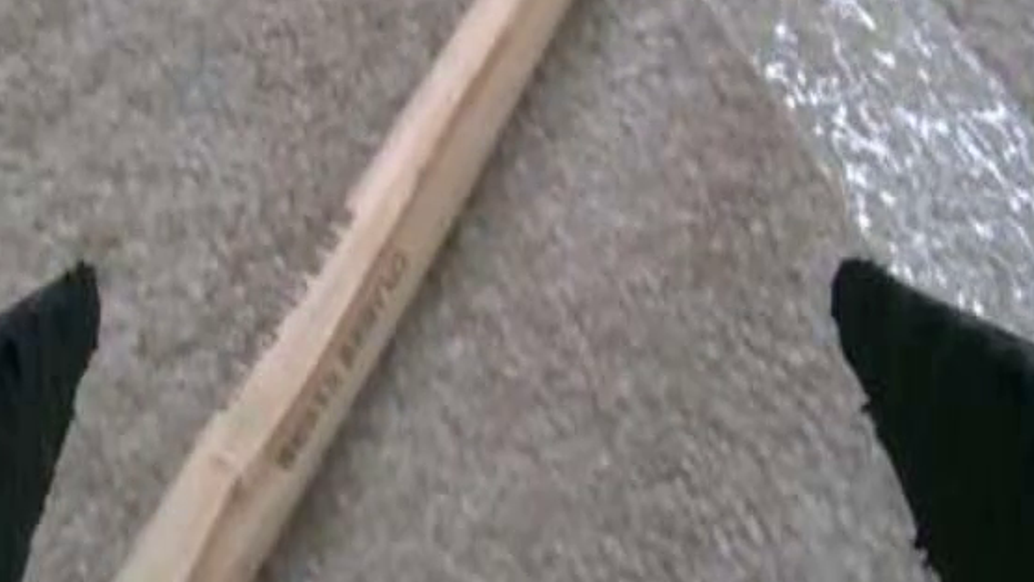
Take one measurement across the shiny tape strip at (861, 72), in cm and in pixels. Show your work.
True size ≈ 4.0 cm
Endpoints: (796, 124), (940, 10)
Apparent size = √((940 - 796)² + (124 - 10)²) = 184 px
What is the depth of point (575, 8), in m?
0.19
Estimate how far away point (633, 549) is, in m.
0.16
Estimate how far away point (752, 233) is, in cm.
17.6
